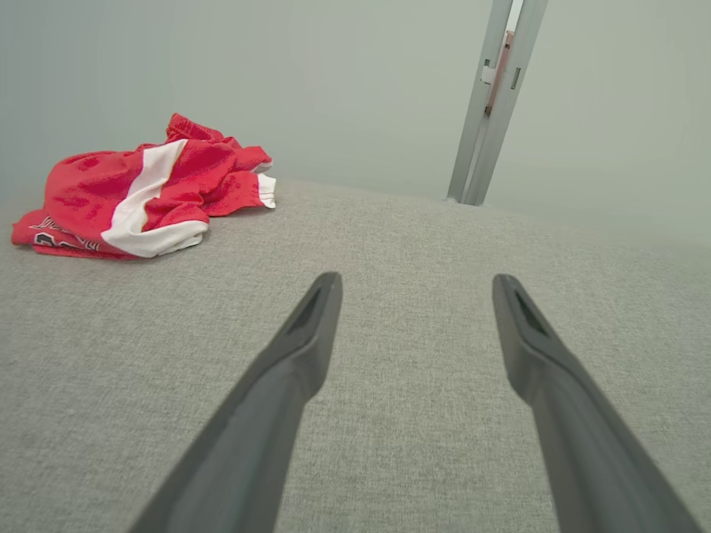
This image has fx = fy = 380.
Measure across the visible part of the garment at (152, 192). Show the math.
Real span ≈ 22.5 cm
Edges: (27, 244), (260, 148)
Span in pixels = √((260 − 27)² + (244 − 148)²) = 252 px
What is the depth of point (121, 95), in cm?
64.6
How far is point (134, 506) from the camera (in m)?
0.15
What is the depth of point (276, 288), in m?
0.27
